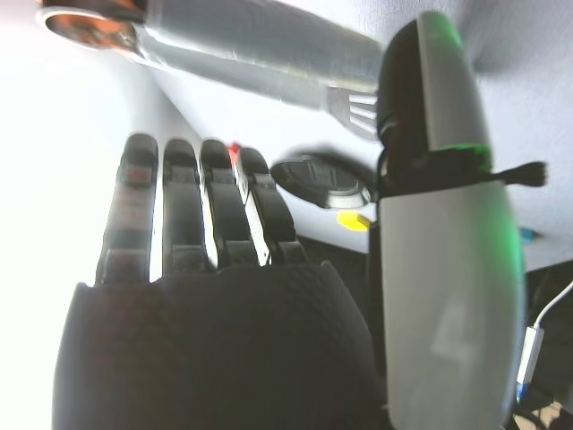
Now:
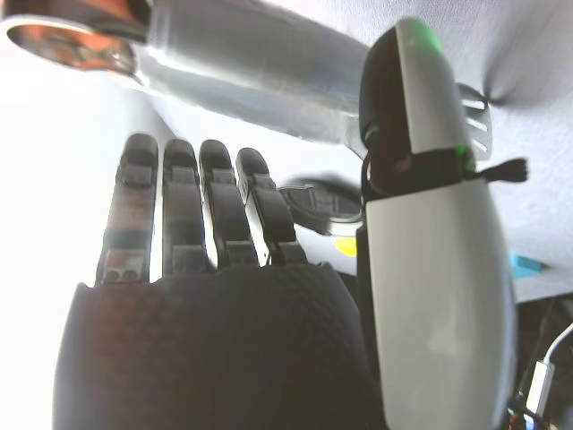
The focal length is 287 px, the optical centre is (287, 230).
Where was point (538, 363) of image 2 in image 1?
[528, 328]
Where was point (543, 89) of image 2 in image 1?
[507, 54]
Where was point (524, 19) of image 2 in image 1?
out of view
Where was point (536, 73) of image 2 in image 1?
[499, 40]
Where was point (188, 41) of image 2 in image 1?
[178, 23]
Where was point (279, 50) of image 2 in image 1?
[250, 27]
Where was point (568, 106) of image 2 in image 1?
[533, 70]
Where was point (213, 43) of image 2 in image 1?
[197, 23]
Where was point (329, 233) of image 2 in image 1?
[328, 206]
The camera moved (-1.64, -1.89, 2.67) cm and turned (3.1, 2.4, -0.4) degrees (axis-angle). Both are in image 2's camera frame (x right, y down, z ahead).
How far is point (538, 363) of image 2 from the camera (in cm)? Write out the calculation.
Same point in image 1: (528, 328)
Lens distortion: too large to triangulate
Depth by eye: about 39.8 cm
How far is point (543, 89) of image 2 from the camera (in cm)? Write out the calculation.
Same point in image 1: (507, 54)
Lens distortion: too large to triangulate
Depth by eye: about 16.0 cm
